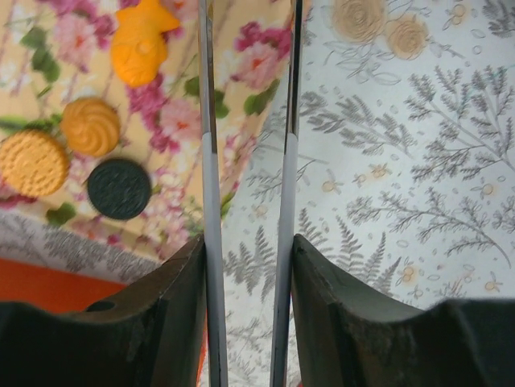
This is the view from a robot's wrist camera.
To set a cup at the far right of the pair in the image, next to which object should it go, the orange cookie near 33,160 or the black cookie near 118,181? the black cookie
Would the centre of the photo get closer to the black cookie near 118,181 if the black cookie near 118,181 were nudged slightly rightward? yes
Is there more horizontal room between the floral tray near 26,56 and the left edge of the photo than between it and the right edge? no
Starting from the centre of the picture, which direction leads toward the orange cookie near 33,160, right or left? left
